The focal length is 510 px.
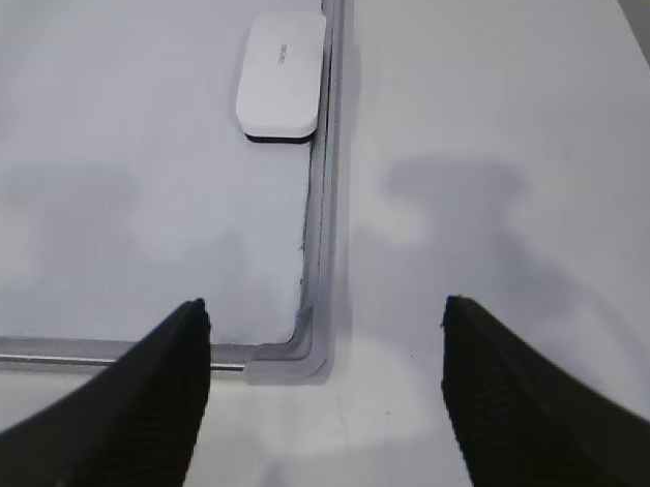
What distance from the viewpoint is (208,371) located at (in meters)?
0.120

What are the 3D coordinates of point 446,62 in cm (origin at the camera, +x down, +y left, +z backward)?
(-15.5, -10.4, -43.1)

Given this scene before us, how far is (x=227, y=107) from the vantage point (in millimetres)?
403

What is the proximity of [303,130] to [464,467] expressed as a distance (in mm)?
239

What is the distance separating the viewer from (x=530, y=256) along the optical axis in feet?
1.090

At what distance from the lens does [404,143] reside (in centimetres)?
38.3

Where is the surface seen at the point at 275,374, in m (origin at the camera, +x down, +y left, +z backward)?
(0.072, 0.027, -0.282)

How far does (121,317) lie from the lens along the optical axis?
12.17 inches

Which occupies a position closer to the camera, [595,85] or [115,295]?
[115,295]

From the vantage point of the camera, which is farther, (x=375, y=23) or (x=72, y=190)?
(x=375, y=23)

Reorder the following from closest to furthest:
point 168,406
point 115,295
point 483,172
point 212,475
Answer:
point 168,406 → point 212,475 → point 115,295 → point 483,172

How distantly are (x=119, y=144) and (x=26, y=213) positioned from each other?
80 mm

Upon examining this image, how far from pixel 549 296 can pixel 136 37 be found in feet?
1.306

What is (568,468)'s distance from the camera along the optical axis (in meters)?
0.064

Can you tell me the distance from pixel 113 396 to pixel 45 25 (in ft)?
1.625

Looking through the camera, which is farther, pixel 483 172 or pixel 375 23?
pixel 375 23

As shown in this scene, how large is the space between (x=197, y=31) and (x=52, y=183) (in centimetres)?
18.9

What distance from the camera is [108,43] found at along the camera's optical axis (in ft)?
1.462

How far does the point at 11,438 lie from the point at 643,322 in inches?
13.22

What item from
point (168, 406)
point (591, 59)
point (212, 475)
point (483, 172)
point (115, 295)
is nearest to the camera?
point (168, 406)

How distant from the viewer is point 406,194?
14.05 inches

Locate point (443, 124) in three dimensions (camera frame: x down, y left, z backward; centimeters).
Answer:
(-9.3, -9.3, -39.3)

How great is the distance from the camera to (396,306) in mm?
314
